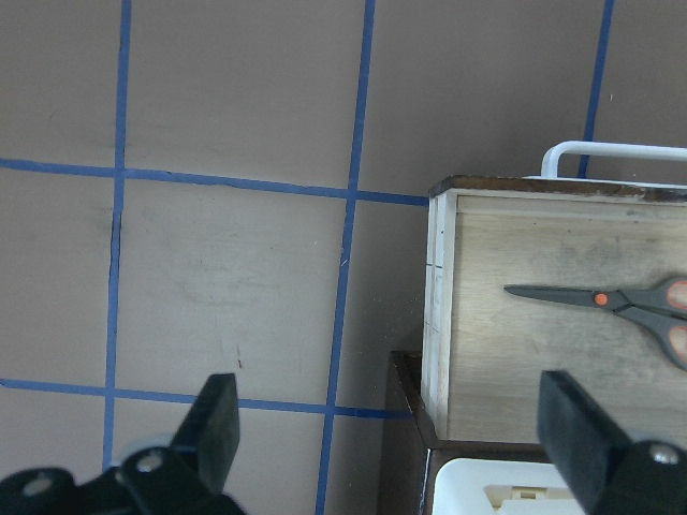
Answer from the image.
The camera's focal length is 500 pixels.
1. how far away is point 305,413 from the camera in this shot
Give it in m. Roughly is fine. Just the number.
0.55
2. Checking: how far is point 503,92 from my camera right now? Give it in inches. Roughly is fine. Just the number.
20
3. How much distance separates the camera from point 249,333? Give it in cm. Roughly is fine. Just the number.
54
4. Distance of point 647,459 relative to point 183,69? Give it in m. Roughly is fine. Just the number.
0.52
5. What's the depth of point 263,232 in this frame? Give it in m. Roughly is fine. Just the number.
0.52
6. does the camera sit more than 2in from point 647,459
Yes.
